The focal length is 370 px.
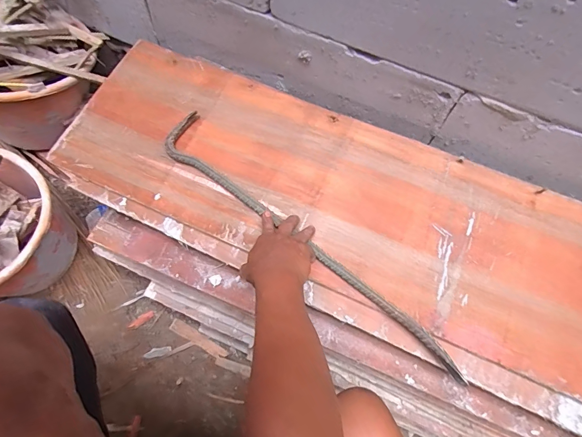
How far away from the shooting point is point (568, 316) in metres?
0.549

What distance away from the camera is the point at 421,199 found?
0.611 meters

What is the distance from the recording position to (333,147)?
0.646 metres

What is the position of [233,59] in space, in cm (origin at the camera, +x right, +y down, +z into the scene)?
(-11.8, -32.5, 74.9)

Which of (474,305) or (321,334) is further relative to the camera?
(321,334)

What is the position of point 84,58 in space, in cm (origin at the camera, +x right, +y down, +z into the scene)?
(-45.1, -35.0, 79.9)

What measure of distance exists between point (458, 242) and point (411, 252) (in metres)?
0.079

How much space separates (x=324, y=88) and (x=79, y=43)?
0.582m

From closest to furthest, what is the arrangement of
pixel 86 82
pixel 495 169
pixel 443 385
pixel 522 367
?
pixel 522 367, pixel 443 385, pixel 495 169, pixel 86 82

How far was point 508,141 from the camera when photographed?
1.984 ft

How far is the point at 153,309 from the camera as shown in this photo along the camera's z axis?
2.745ft

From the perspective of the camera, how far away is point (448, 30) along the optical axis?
1.647 ft

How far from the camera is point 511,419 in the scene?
57.1 centimetres

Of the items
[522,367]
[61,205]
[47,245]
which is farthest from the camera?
[61,205]

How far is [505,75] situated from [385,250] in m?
0.303

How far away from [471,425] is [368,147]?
520 mm

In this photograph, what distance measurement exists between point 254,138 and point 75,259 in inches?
21.01

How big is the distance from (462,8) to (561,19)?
0.365 feet

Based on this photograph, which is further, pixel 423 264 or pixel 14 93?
pixel 14 93

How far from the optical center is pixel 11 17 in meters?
0.780

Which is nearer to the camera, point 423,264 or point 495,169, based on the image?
point 423,264

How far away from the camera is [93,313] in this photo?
2.675ft

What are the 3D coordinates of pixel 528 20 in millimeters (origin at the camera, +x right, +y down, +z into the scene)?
(288, -241, 444)
